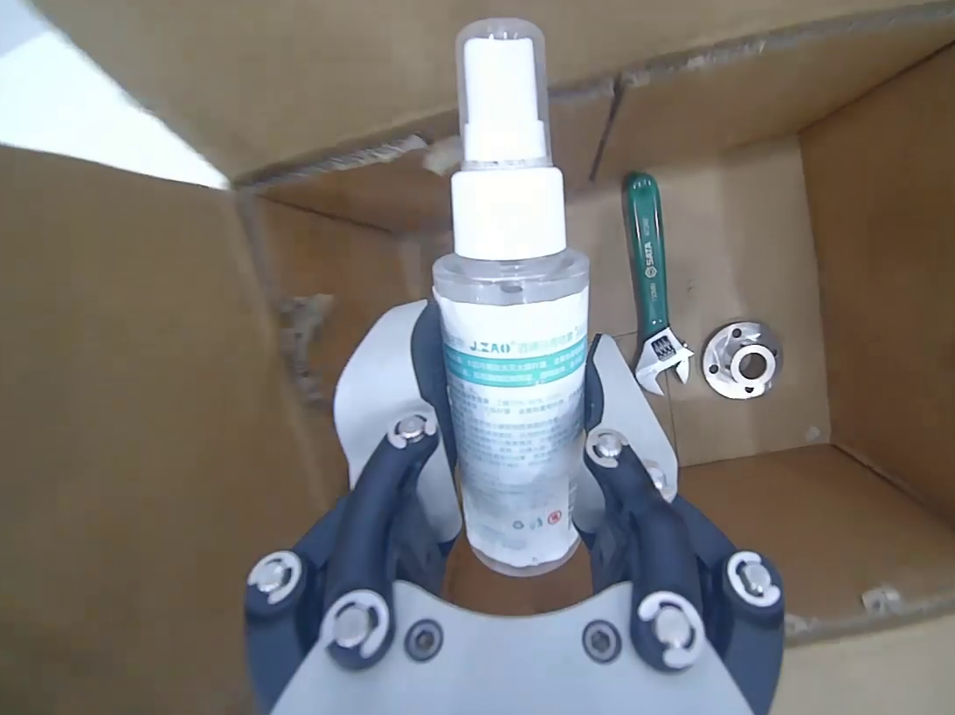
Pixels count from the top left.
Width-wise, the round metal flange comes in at 5.3 centimetres.
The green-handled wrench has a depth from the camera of 28.5 centimetres.
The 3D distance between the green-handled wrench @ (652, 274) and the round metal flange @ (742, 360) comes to 8.8 centimetres.
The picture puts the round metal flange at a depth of 29.0 centimetres.
